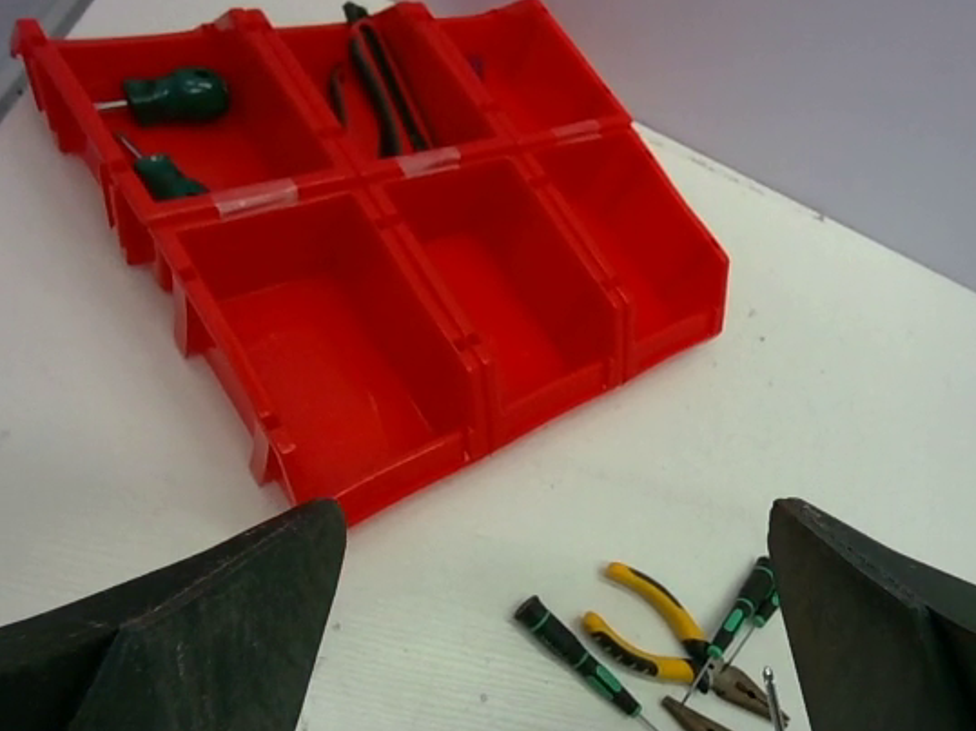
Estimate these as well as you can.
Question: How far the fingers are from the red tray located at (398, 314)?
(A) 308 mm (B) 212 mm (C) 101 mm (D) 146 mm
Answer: A

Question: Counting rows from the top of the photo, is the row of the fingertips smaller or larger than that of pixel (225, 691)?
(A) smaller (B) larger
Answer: A

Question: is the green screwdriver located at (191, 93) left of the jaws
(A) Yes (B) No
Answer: A

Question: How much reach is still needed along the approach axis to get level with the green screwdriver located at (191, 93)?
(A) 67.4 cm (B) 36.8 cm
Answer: B

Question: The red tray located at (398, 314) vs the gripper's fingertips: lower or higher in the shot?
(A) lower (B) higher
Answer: B

